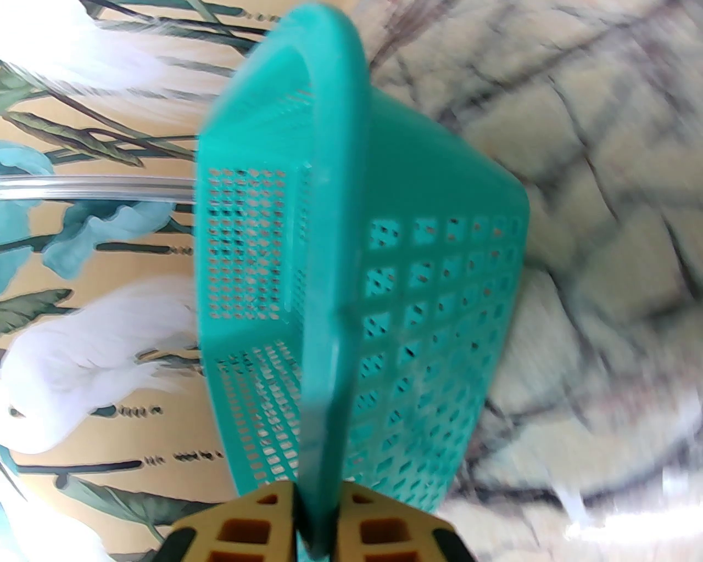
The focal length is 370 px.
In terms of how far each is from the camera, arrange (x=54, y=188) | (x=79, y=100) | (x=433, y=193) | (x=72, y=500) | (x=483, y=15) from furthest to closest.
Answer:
(x=54, y=188) > (x=72, y=500) > (x=79, y=100) > (x=483, y=15) > (x=433, y=193)

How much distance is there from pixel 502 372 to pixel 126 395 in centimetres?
55.6

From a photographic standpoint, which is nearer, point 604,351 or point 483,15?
point 604,351

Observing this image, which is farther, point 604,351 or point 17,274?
point 17,274

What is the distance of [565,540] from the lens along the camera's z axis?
0.11 meters

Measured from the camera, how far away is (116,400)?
51.1 cm

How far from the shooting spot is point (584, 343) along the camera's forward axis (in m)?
0.13

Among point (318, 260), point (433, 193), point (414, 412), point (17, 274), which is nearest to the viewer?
point (318, 260)

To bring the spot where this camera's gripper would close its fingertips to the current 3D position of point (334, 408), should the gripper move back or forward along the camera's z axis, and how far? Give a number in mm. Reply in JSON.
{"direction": "back", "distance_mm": 30}

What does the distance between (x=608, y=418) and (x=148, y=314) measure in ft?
2.05

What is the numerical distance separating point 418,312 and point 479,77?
0.17 metres

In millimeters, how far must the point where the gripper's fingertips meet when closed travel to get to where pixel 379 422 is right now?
20

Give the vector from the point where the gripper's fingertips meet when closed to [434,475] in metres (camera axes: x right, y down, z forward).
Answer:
(0.051, 0.038, 0.054)

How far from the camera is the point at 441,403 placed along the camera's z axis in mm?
119

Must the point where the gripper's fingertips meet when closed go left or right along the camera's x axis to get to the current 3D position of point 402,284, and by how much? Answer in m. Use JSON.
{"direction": "right", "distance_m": 0.017}

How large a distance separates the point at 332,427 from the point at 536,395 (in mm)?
138

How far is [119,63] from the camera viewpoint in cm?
34.8

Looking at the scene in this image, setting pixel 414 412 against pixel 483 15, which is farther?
pixel 483 15

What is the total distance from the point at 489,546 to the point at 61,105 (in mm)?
666

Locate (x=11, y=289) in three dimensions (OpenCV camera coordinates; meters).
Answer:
(-0.536, 0.009, 0.470)

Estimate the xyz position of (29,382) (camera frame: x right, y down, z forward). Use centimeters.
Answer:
(-47.9, 16.3, 44.7)

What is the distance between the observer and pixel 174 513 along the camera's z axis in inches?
19.25

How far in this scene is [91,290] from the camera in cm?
54.4

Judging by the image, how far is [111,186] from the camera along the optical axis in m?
0.58

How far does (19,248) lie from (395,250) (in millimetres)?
697

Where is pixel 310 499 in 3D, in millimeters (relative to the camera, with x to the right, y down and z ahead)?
(-1, 47, 71)

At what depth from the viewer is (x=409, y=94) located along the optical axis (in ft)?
0.77
